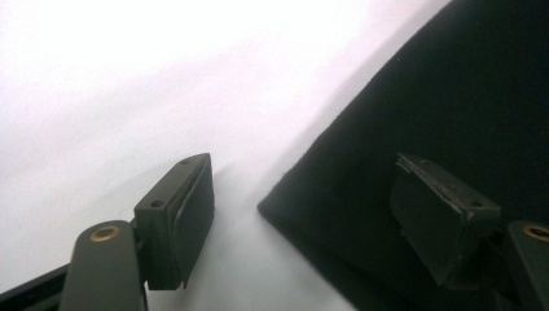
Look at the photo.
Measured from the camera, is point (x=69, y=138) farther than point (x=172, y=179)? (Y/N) Y
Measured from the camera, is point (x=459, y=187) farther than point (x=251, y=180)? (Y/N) N
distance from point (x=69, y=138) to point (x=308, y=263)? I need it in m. 0.102 m
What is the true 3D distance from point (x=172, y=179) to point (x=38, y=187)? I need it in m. 0.061 m
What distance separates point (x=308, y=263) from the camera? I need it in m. 0.088 m
